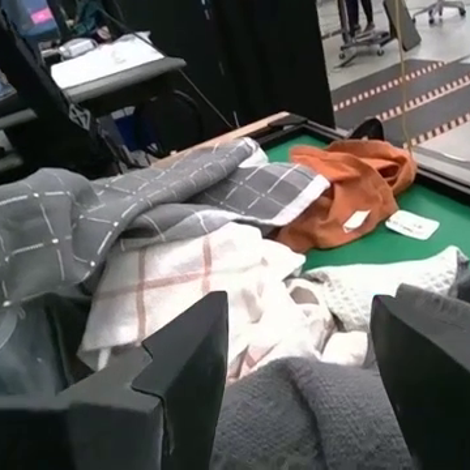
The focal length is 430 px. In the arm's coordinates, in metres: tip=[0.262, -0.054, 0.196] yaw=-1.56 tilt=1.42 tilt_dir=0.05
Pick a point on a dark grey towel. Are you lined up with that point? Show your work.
Dark grey towel: pixel (307, 418)
Going straight down, the gripper lands at: (339, 437)
Offset right in the image ≈ -0.012 m
Offset up in the image ≈ 0.023 m
Image right, in the arm's axes = (cos(yaw), sin(yaw)) = (cos(-1.56), sin(-1.56)) = (0.011, -1.000)
Image up, in the arm's axes = (-sin(yaw), cos(yaw)) = (1.000, 0.011)
Move = offset right * image right + offset up * image up = -0.012 * (0.011, -1.000) + 0.023 * (1.000, 0.011) = (0.023, 0.012) m
Goal = tip + move = (0.262, -0.054) + (0.023, 0.012) = (0.285, -0.042) m
Distance to move = sqrt(0.023^2 + 0.012^2) = 0.026 m
Lined up (within 0.02 m)? 0.026 >= 0.02, so no
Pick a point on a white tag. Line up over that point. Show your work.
White tag: pixel (418, 227)
Going straight down, the gripper lands at: (339, 437)
Offset right in the image ≈ 0.114 m
Offset up in the image ≈ 0.320 m
Image right, in the arm's axes = (cos(yaw), sin(yaw)) = (cos(-1.56), sin(-1.56)) = (0.011, -1.000)
Image up, in the arm's axes = (-sin(yaw), cos(yaw)) = (1.000, 0.011)
Move = offset right * image right + offset up * image up = 0.114 * (0.011, -1.000) + 0.320 * (1.000, 0.011) = (0.321, -0.110) m
Goal = tip + move = (0.262, -0.054) + (0.321, -0.110) = (0.583, -0.164) m
Distance to move = sqrt(0.321^2 + (-0.110)^2) = 0.339 m
Lined up before the move (within 0.02 m)? 0.339 >= 0.02, so no
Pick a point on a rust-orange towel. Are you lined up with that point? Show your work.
Rust-orange towel: pixel (368, 169)
Going straight down, the gripper lands at: (339, 437)
Offset right in the image ≈ 0.080 m
Offset up in the image ≈ 0.378 m
Image right, in the arm's axes = (cos(yaw), sin(yaw)) = (cos(-1.56), sin(-1.56)) = (0.011, -1.000)
Image up, in the arm's axes = (-sin(yaw), cos(yaw)) = (1.000, 0.011)
Move = offset right * image right + offset up * image up = 0.080 * (0.011, -1.000) + 0.378 * (1.000, 0.011) = (0.379, -0.076) m
Goal = tip + move = (0.262, -0.054) + (0.379, -0.076) = (0.641, -0.130) m
Distance to move = sqrt(0.379^2 + (-0.076)^2) = 0.387 m
Lined up (within 0.02 m)? 0.387 >= 0.02, so no
